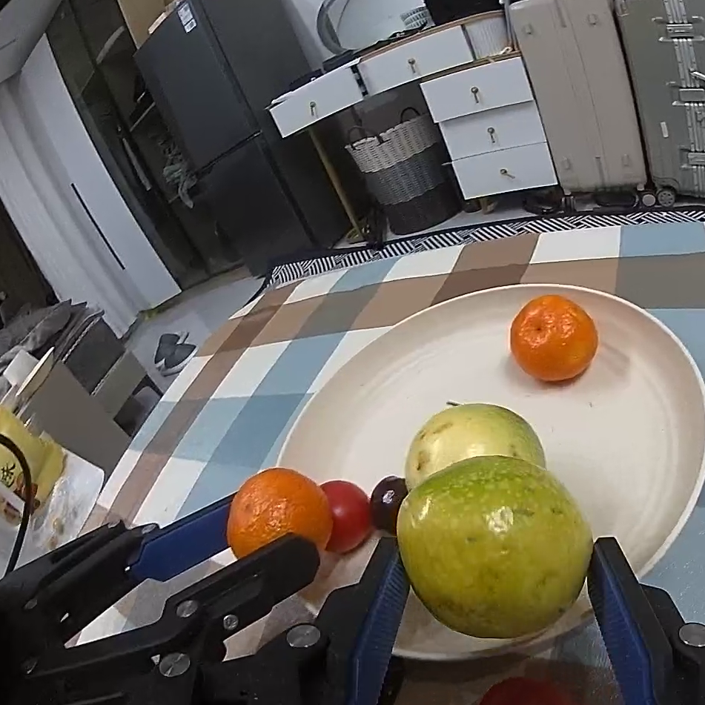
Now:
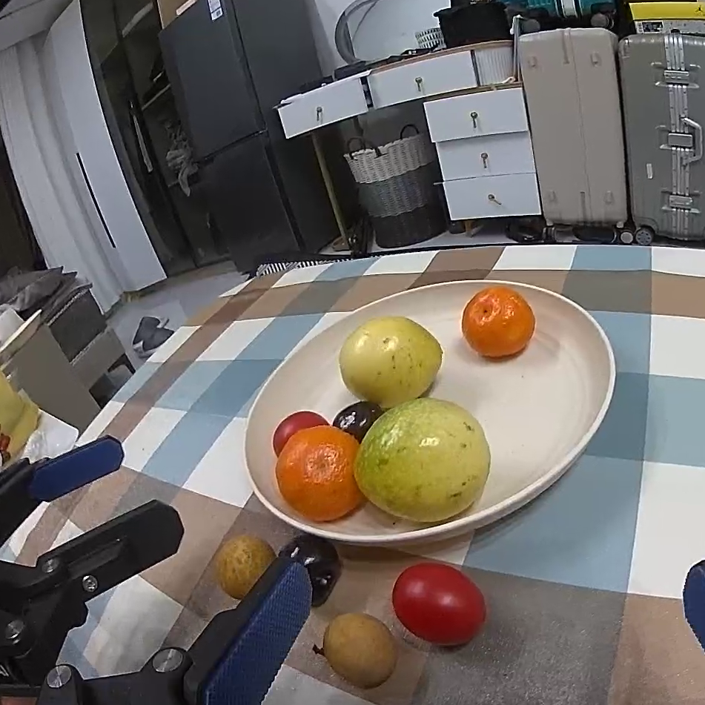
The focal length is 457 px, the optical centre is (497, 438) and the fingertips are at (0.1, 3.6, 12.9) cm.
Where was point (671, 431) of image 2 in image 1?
out of view
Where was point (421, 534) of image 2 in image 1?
[511, 643]
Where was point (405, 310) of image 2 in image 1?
[440, 329]
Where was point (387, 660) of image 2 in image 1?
out of view
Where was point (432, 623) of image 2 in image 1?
out of view
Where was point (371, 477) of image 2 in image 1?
[447, 582]
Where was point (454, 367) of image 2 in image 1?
[506, 398]
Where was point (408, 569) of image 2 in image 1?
[496, 686]
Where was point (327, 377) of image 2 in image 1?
[357, 418]
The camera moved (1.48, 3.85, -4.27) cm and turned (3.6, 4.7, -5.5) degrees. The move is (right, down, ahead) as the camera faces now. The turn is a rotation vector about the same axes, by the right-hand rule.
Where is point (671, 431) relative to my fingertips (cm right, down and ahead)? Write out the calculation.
Same point in image 1: out of view, so can't triangulate
Estimated depth ~ 23.2 cm
Right of the camera ~ 9.3 cm
Down from the camera ~ -0.4 cm
Offset = (right, down, depth) - fingertips = (9.3, -0.4, 23.2) - (0.1, 3.6, 12.9) = (9.2, -4.0, 10.3) cm
Between the fingers? no
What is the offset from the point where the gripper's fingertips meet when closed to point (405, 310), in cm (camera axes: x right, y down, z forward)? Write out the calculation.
Same point in image 1: (440, 329)
Lens distortion: small
Without the rotation = (440, 329) rotated by (-3.6, -4.7, 5.5) degrees = (412, 351)
Disparity in y = 351 - 310 = 41 px
Pixels from centre = 351 - 438 = -87 px
Depth = (focal length * move down - pixels from centre * move ahead) / disparity = (457 * 3.85 - (-87) * (-4.27)) / 41 = (1759.45 - 371.49) / 41 = 1387.96 / 41 = 33.9 cm
Right of the camera ~ -7.1 cm
Down from the camera ~ -10.0 cm
Offset = (right, down, depth) - fingertips = (-7.1, -10.0, 33.9) - (0.1, 3.6, 12.9) = (-7.2, -13.6, 21.0) cm
Between the fingers? no
